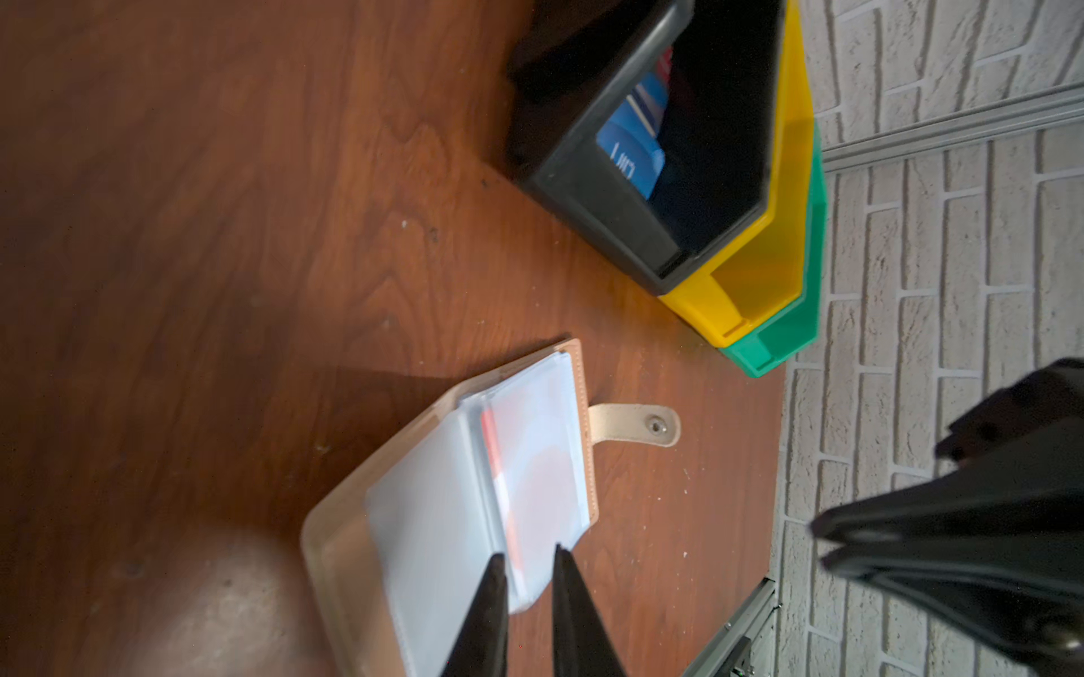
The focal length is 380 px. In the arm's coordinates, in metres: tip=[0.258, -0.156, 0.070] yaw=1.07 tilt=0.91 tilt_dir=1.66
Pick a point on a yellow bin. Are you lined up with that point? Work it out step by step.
Yellow bin: at (757, 281)
Where the gripper would land, going straight down: (410, 507)
Error right in the image ~ 0.266 m
Error up in the image ~ 0.100 m
Image right, in the arm's axes = (cos(yaw), sin(yaw)) = (cos(1.07), sin(1.07)) = (0.480, 0.877)
Image up, in the arm's axes = (-sin(yaw), cos(yaw)) = (-0.877, 0.480)
Move = error right * image right + error up * image up = 0.266 * (0.480, 0.877) + 0.100 * (-0.877, 0.480) = (0.040, 0.281) m
New position = tip + move = (0.258, -0.156) + (0.040, 0.281) = (0.298, 0.125) m
Length of the move = sqrt(0.040**2 + 0.281**2) = 0.284 m
Lined up (within 0.02 m)? 0.284 >= 0.02, so no
